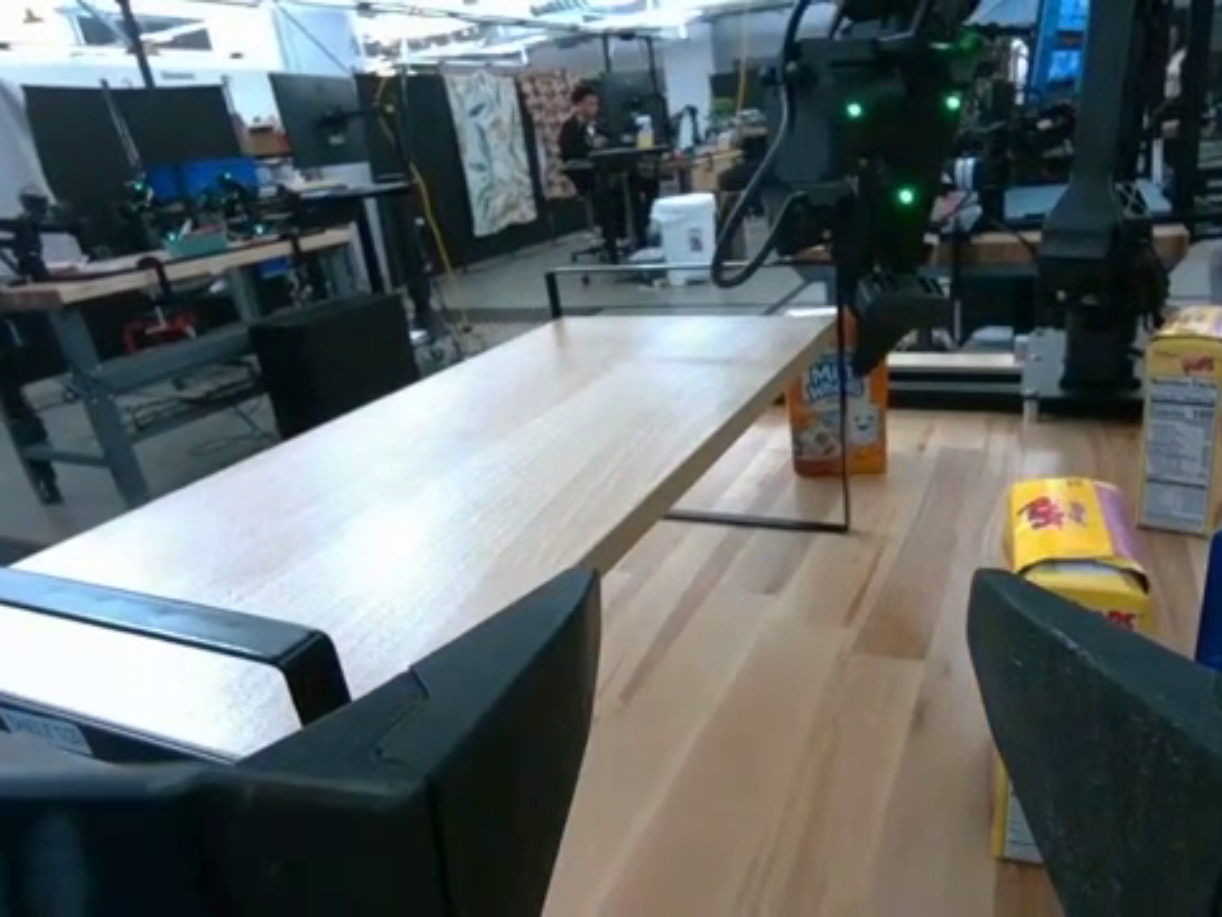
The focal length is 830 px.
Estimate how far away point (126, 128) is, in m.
3.376
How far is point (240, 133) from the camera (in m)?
3.904
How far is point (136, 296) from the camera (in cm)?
318.4
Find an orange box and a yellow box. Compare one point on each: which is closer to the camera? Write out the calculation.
Orange box: pixel (813, 429), depth ≈ 62.9 cm
Yellow box: pixel (1192, 352), depth ≈ 46.7 cm
Comparison: 46.7 < 62.9
Closer: yellow box
